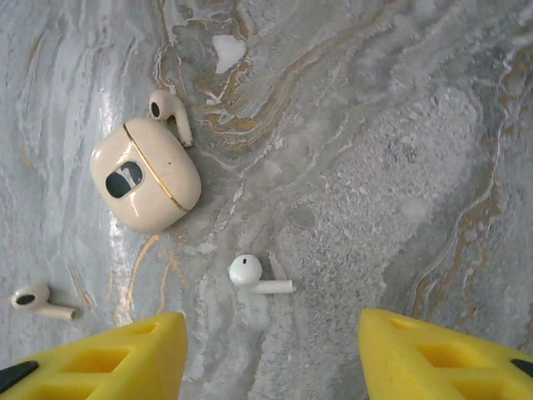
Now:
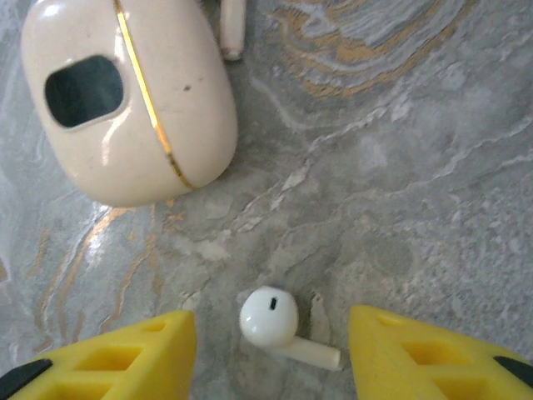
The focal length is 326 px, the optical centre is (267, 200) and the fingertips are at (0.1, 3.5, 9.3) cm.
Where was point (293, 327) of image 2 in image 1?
[260, 271]
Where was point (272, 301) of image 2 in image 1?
[243, 260]
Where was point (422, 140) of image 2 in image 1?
[295, 153]
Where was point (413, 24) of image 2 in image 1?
[270, 103]
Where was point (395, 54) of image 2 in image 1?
[266, 118]
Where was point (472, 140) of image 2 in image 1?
[319, 145]
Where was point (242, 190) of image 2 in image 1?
[213, 209]
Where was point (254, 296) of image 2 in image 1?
[234, 262]
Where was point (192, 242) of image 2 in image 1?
[194, 246]
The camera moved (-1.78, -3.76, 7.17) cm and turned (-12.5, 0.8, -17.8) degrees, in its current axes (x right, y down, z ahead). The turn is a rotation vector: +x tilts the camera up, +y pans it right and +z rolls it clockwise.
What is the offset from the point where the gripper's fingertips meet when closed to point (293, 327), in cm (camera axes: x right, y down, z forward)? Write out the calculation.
In image 1: (260, 271)
Lens distortion: small
Corrected for the turn = (260, 271) rotated by (12.5, -0.8, 17.8) degrees = (246, 194)
Shift in y = 194 − 327 = -133 px
Pixels from centre = 194 − 200 = -6 px
Depth = (focal length × move down − pixels from centre × move ahead) / shift = (326 × (-3.76) − (-6) × 7.17) / (-133) = (-1225.76 − (-43.02)) / (-133) = -1182.74 / (-133) = 8.9 cm
Right of the camera = (x − centre x) × depth / focal length = (293 − 267) × 8.9 / 326 = 0.7 cm
Down from the camera = (y − centre y) × depth / focal length = (327 − 200) × 8.9 / 326 = 3.5 cm
Offset = (right, down, depth) − fingertips = (0.7, 3.5, 8.9) − (0.1, 3.5, 9.3) = (0.6, 0.0, -0.4) cm
Between the fingers? yes
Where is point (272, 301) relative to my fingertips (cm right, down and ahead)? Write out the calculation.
In image 1: (243, 260)
Lens distortion: small
Corrected for the turn = (243, 260) rotated by (12.5, -0.8, 17.8) degrees = (233, 179)
Shift in y = 179 − 301 = -122 px
Pixels from centre = 179 − 200 = -21 px
Depth = (focal length × move down − pixels from centre × move ahead) / shift = (326 × (-3.76) − (-21) × 7.17) / (-122) = (-1225.76 − (-150.57)) / (-122) = -1075.19 / (-122) = 8.8 cm
Right of the camera = (x − centre x) × depth / focal length = (272 − 267) × 8.8 / 326 = 0.1 cm
Down from the camera = (y − centre y) × depth / focal length = (301 − 200) × 8.8 / 326 = 2.7 cm
Offset = (right, down, depth) − fingertips = (0.1, 2.7, 8.8) − (0.1, 3.5, 9.3) = (0.0, -0.8, -0.5) cm
Between the fingers? yes
